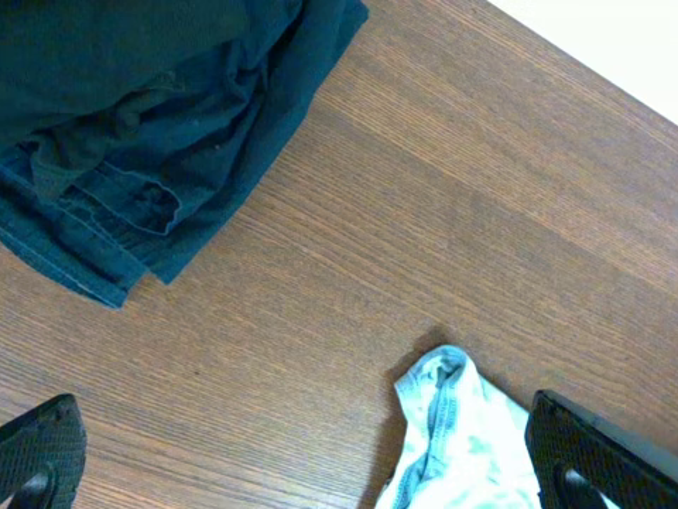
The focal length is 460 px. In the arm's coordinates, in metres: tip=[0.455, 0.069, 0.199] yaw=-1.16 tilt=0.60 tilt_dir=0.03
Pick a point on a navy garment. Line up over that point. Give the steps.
Navy garment: pixel (115, 225)
Spot straight below the gripper: (228, 338)
Offset right in the picture ≈ -0.066 m
Offset up in the picture ≈ 0.065 m
Picture right, in the arm's axes = (cos(yaw), sin(yaw)) = (cos(-1.16), sin(-1.16)) = (0.399, -0.917)
Picture up, in the arm's axes = (-sin(yaw), cos(yaw)) = (0.917, 0.399)
Move = offset right × picture right + offset up × picture up = -0.066 × (0.399, -0.917) + 0.065 × (0.917, 0.399) = (0.033, 0.086) m
Goal = tip + move = (0.455, 0.069) + (0.033, 0.086) = (0.488, 0.155) m
Length of the move = √(0.033² + 0.086²) = 0.092 m
Lined up to begin with (within 0.02 m)? 0.092 ≥ 0.02, so no
